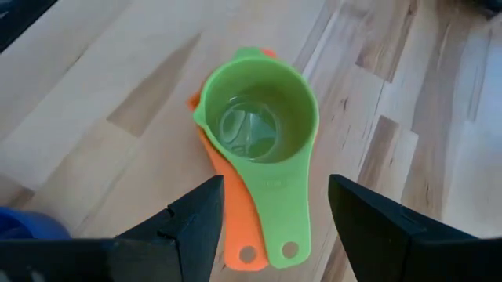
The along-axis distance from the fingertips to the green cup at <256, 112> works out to 12.0cm.
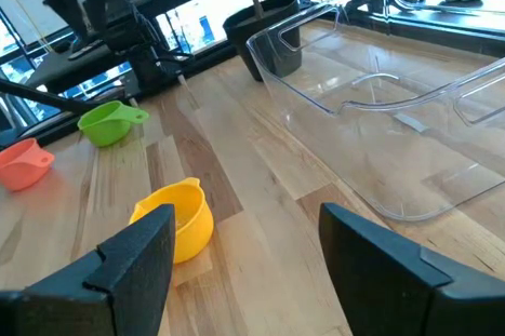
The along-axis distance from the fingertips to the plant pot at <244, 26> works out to 43.7cm.
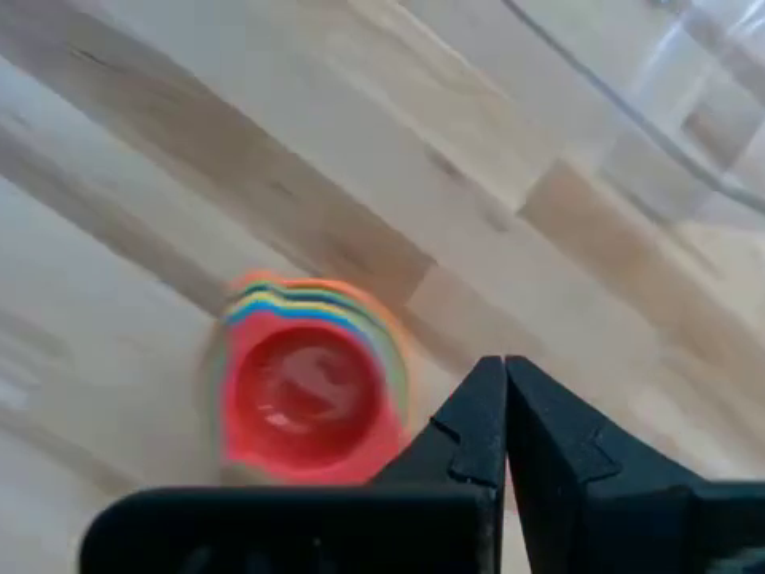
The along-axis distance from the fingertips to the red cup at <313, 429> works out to 7.8cm.
